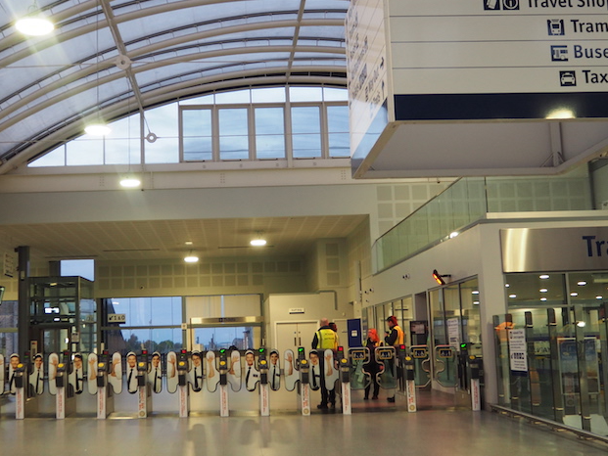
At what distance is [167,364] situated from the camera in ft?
44.9

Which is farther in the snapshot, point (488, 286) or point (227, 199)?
point (227, 199)

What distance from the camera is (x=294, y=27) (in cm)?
1936

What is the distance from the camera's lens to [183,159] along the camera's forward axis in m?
21.5

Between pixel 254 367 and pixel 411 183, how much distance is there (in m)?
9.75

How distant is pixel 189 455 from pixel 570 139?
197 inches

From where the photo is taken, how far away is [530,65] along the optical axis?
585 cm

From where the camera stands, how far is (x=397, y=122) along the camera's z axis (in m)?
5.48

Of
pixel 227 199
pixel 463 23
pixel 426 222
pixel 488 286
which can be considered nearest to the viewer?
pixel 463 23

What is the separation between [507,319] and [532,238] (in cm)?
170

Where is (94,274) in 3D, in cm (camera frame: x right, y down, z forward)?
(-807, 179, 2986)

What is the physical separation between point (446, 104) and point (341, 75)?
1692cm

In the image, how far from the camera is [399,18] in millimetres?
5760

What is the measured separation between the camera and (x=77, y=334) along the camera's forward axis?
84.4ft

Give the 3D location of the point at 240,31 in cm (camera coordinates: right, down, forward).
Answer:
(-142, -436, 1755)

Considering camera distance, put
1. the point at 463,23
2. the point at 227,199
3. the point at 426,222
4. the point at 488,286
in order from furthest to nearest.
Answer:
the point at 227,199 > the point at 426,222 > the point at 488,286 > the point at 463,23

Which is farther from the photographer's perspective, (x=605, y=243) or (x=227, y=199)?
(x=227, y=199)

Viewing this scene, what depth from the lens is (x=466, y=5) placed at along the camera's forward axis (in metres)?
5.90

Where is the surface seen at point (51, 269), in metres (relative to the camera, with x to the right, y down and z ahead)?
(-9.63, 1.59, 29.41)

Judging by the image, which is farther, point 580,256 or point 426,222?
point 426,222

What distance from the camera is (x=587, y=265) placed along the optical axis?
12.8m

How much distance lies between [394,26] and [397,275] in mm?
13408

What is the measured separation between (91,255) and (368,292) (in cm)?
1121
